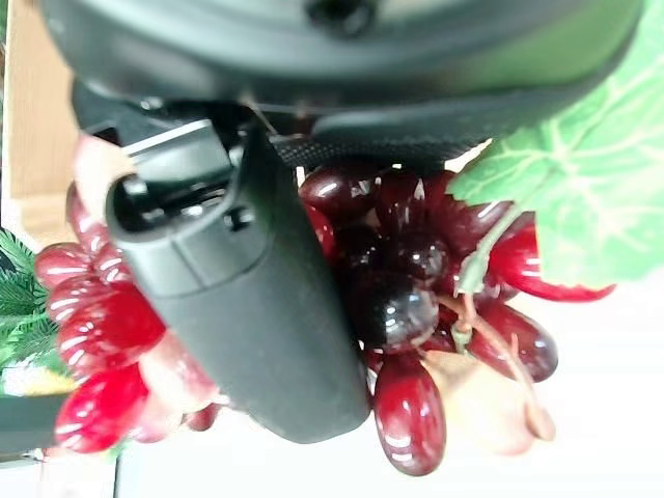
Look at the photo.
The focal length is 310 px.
- line length the spot at pixel [274, 147] to the spot at pixel [354, 119] (centimetres): 2.0
- dist the spot at pixel [241, 223] to the spot at pixel [73, 264] (centimetres): 8.5
- the spot at pixel [106, 257] z distance from camera (centimetres): 8.8
- depth at the spot at pixel [256, 364] (centimetres): 6.8
- viewer distance to the spot at pixel [73, 264] (centimetres): 10.1
- front-most of the spot at pixel [87, 203], the spot at pixel [354, 119]: spot at pixel [354, 119]
- depth at the spot at pixel [274, 147] (centimetres): 6.6
